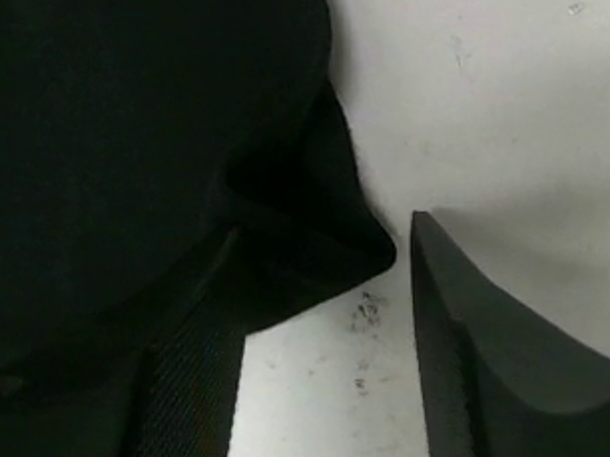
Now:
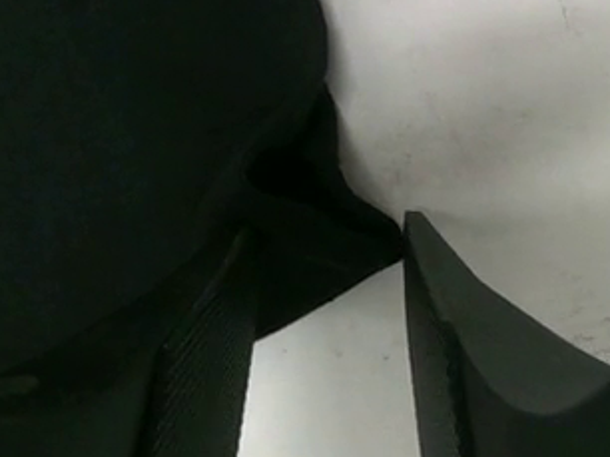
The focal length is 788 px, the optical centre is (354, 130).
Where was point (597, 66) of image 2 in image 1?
[485, 111]
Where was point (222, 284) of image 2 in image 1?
on the gripper
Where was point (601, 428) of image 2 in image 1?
on the gripper
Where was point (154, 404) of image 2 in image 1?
on the gripper
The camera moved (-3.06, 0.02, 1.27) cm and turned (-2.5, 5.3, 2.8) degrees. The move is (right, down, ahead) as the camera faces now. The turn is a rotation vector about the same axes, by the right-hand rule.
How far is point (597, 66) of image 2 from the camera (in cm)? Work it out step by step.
In image 1: (485, 111)
Lens distortion: small
Corrected for the turn = (485, 111) rotated by (2.5, -5.3, -2.8) degrees = (409, 72)
Shift in x = 409 - 597 = -188 px
Pixels from centre = 409 - 354 = 55 px
Depth = (focal length * move right - pixels from centre * move ahead) / shift = (788 * (-3.06) - 55 * 1.27) / (-188) = (-2411.28 - 69.85) / (-188) = -2481.13 / (-188) = 13.2 cm
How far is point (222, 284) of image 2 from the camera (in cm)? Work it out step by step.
In image 1: it moves with the camera, so can't triangulate
Depth ≈ 11.5 cm
